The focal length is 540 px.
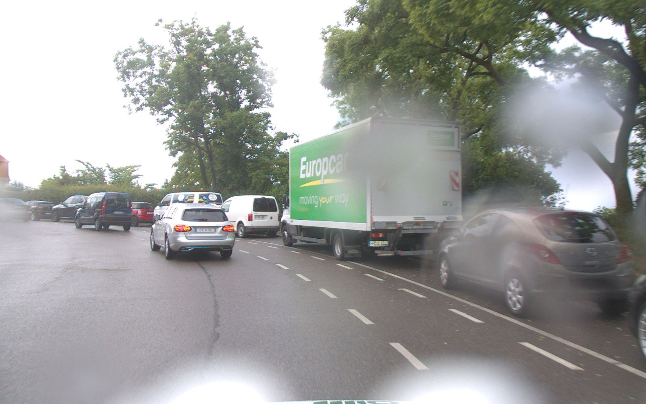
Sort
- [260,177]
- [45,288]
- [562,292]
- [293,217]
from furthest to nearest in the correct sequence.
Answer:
[260,177], [293,217], [45,288], [562,292]

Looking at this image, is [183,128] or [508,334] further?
[183,128]

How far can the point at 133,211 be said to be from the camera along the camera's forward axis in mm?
26567

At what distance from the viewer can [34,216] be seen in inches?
1335

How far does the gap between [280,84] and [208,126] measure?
5.84 m

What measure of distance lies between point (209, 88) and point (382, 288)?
31903 millimetres

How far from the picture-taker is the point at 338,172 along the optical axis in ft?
47.7

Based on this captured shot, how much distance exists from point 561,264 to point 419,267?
6.07 metres

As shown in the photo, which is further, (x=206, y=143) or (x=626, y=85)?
(x=206, y=143)

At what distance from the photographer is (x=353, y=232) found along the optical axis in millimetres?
14569

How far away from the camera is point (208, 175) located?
41146 millimetres

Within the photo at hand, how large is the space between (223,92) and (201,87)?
3380 mm

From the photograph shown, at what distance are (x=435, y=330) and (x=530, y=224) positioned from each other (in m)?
2.21

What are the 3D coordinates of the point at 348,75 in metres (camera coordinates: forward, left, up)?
(15.91, -0.58, 3.44)

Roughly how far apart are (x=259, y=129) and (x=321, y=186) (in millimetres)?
18083

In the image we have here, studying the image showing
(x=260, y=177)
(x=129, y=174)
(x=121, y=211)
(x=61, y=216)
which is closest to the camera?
(x=121, y=211)

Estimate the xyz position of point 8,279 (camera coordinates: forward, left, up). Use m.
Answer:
(11.41, 6.72, -1.61)

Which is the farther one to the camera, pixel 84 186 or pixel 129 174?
pixel 84 186

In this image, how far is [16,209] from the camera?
33.2 m

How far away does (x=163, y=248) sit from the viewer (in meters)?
16.8

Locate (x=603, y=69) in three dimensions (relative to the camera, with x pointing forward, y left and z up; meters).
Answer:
(16.56, -8.38, 3.76)

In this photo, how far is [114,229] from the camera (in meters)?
27.6

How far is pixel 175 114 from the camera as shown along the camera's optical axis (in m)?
37.9
